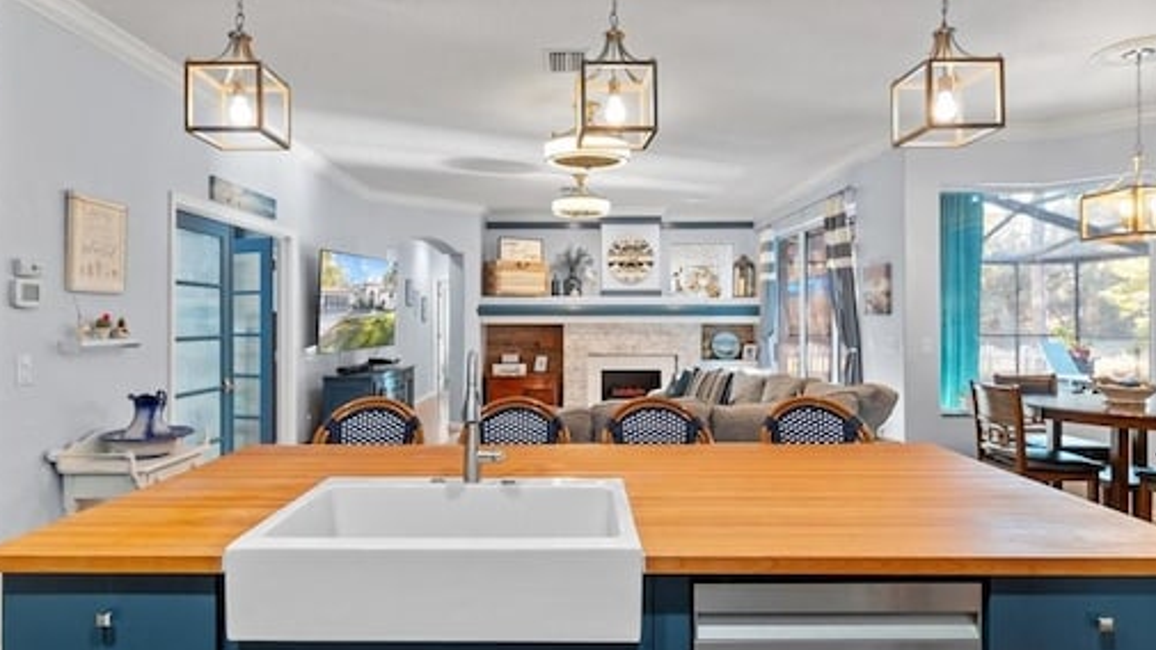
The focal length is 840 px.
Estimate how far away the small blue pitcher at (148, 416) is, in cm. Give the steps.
Opposite edges: (145, 392), (145, 441)
Actual size ≈ 19.8 cm
Size in the image = 441 − 392 = 49 px
Depth = focal length × actual size ÷ size in the image = 840 × 19.8 ÷ 49 = 339.4 cm
